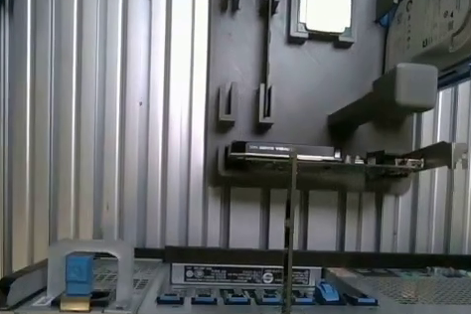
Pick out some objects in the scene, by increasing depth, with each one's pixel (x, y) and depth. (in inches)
- gray plastic holder: [122, 250]; 9.4 in
- gray plastic holder: [407, 88]; 9.8 in

